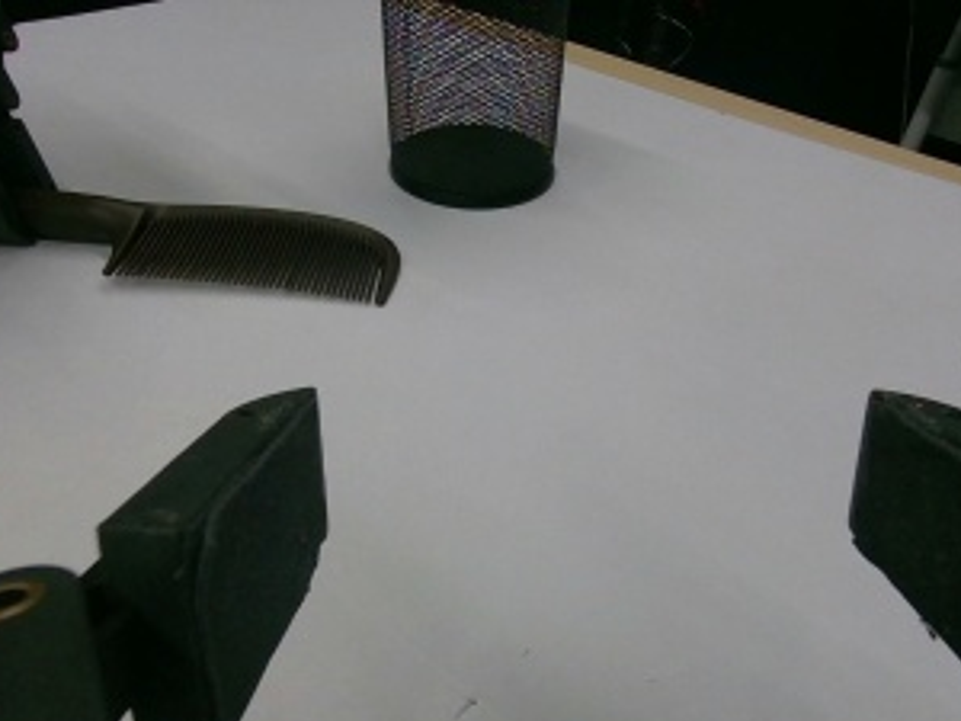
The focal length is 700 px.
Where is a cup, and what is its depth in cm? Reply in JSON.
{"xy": [472, 97], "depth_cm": 29.1}
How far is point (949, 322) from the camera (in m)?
0.28
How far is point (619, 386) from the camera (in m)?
0.24
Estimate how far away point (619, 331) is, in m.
0.26
